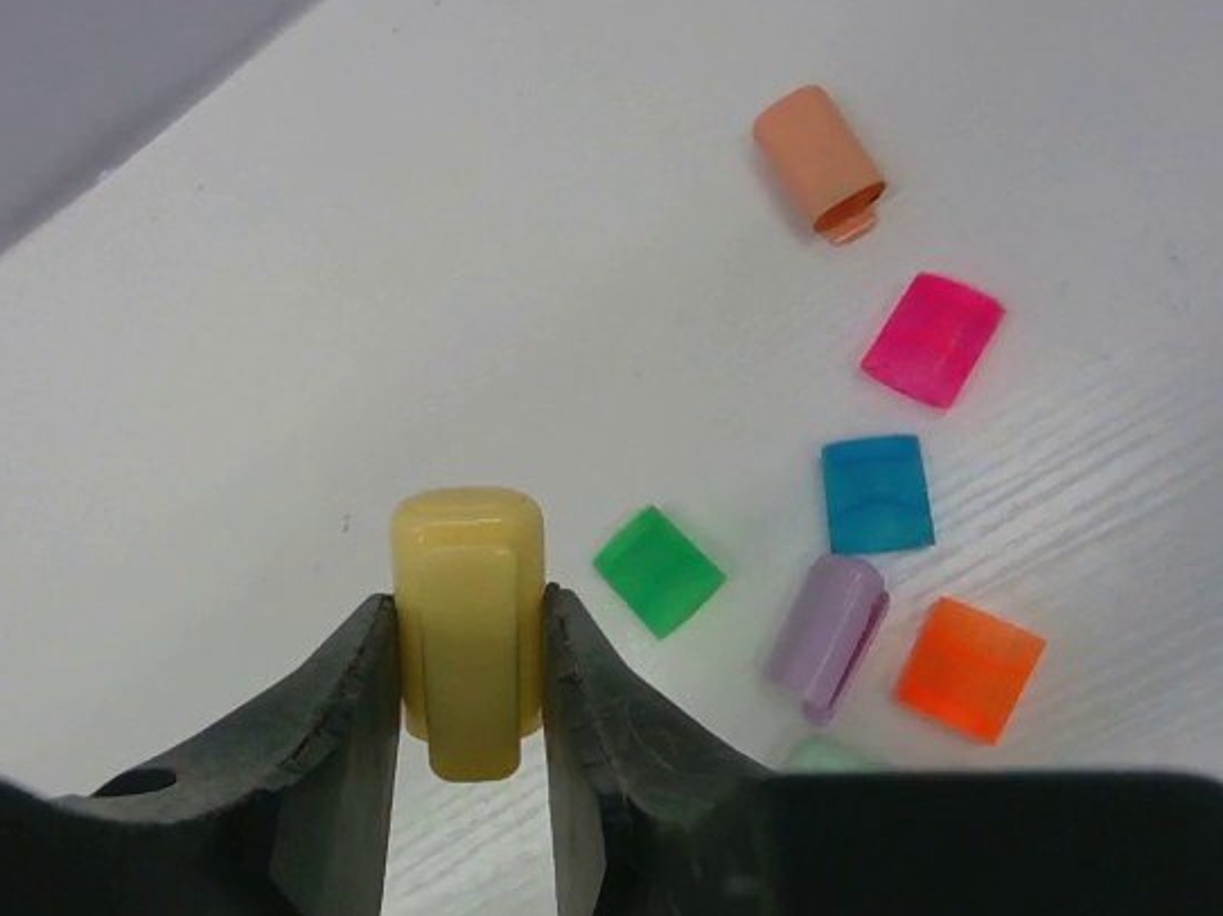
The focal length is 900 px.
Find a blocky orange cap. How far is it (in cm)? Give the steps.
Position in the image: (969, 668)
Edges: (945, 722), (993, 617)
Size in pixels = sqrt((993 - 945)^2 + (722 - 617)^2) = 115 px
Physical size: about 2.9 cm
Depth = focal length * physical size / size in pixels = 900 * 2.9 / 115 = 22.7 cm
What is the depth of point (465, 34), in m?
0.324
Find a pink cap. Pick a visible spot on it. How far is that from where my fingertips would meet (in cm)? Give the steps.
Where the fingertips would meet: at (474, 616), depth: about 14.9 cm
Pink cap: at (935, 337), depth: about 24.1 cm
Ahead = object depth - fingertip depth = 24.1 - 14.9 = 9.2 cm
Right of the fingertips: about 12.2 cm
Down from the fingertips: about -6.3 cm
Total distance = sqrt(ahead^2 + right^2 + down^2) = sqrt(9.2^2 + 12.2^2 + (-6.3)^2) = 16.5 cm
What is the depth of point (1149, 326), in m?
0.234
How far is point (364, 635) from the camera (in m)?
0.121
